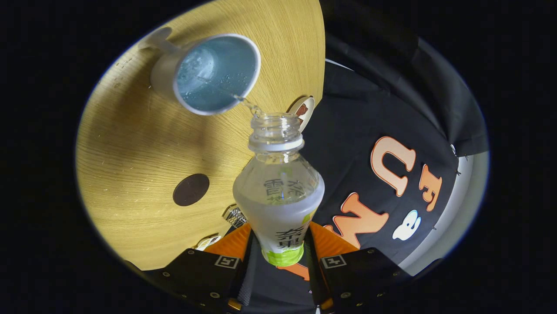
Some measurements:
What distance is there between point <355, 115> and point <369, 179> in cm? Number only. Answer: 39.2
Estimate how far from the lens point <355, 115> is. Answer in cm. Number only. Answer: 66.5
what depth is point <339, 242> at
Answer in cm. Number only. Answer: 8.9
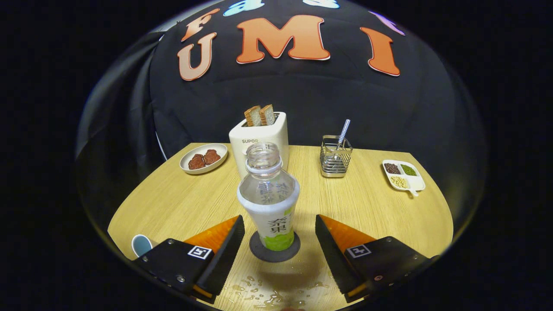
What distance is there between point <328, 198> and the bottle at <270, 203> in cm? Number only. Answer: 22.6
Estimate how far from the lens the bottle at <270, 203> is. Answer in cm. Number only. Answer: 11.0
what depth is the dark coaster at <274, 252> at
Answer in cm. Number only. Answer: 18.6
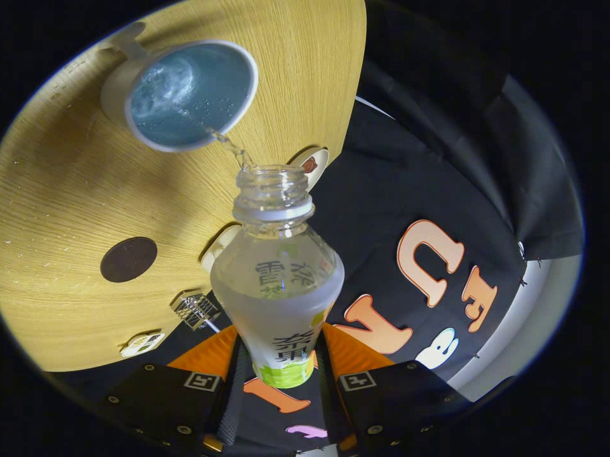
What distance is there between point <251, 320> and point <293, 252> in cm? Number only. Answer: 3.8
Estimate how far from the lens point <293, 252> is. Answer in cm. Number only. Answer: 7.9
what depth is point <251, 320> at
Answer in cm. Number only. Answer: 7.7
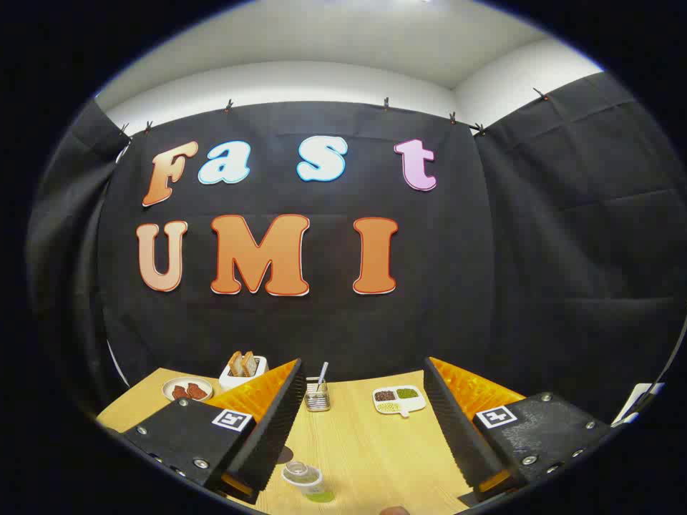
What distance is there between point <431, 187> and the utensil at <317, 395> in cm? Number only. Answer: 92.8
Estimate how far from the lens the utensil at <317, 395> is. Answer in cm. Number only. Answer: 55.1
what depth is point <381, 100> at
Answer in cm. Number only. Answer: 105.5
